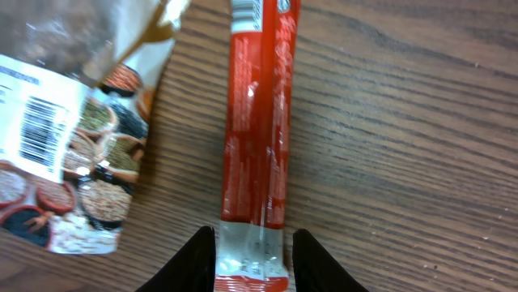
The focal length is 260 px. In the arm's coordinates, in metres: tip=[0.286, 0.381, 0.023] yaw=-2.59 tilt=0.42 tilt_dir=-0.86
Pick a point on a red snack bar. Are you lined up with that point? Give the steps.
Red snack bar: at (251, 270)
Spot straight below the gripper: (259, 225)
Gap right in the picture ≈ -0.003 m
Gap up in the picture ≈ -0.020 m
Picture right, in the arm's axes = (cos(yaw), sin(yaw)) = (cos(-2.59), sin(-2.59)) = (-0.852, -0.524)
Picture up, in the arm's axes = (-sin(yaw), cos(yaw)) = (0.524, -0.852)
Move = gap right * picture right + gap up * picture up = -0.003 * (-0.852, -0.524) + (-0.020) * (0.524, -0.852) = (-0.008, 0.019) m
Target = tip + move = (0.286, 0.381) + (-0.008, 0.019) = (0.278, 0.400) m
Distance to move = sqrt((-0.008)^2 + 0.019^2) = 0.021 m
Lined up (within 0.02 m)? 0.021 >= 0.02, so no
